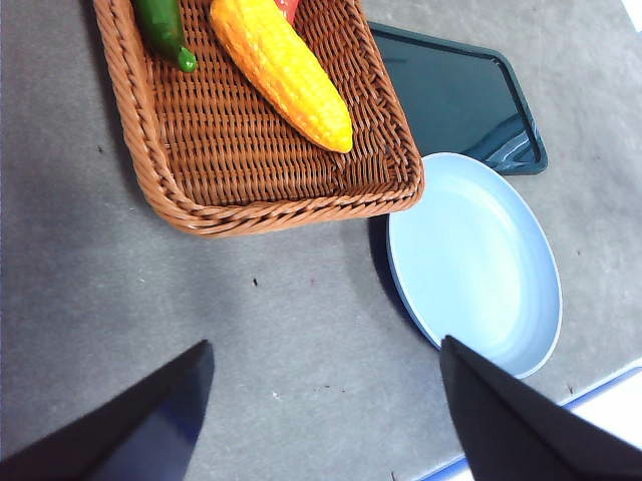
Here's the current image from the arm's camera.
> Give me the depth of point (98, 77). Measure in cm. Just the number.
29.4
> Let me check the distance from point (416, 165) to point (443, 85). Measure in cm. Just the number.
20.5
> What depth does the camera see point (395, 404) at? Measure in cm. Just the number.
32.6
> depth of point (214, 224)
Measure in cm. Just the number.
23.1
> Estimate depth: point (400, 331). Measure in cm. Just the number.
35.1
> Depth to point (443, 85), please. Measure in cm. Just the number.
49.0
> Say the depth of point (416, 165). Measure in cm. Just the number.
33.0
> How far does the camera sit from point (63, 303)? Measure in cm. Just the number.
24.2
